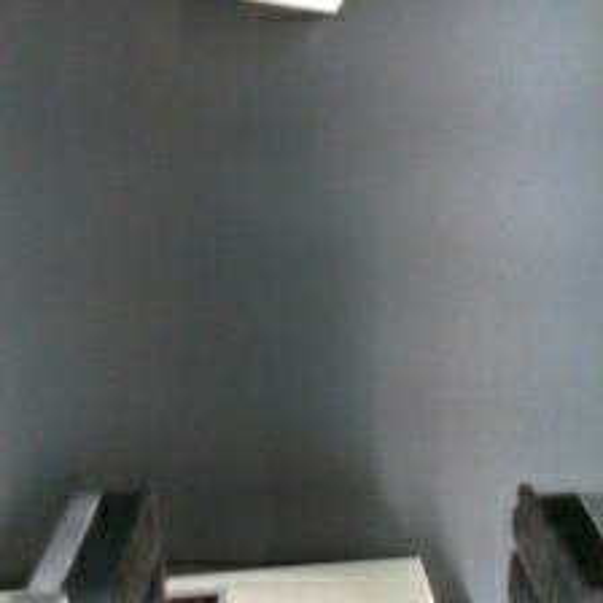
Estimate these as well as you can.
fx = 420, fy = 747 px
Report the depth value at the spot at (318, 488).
6.0 inches
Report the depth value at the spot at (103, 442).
5.7 inches
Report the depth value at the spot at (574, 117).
5.7 inches
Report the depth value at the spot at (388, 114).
5.5 inches
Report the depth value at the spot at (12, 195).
5.2 inches
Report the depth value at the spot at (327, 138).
5.5 inches
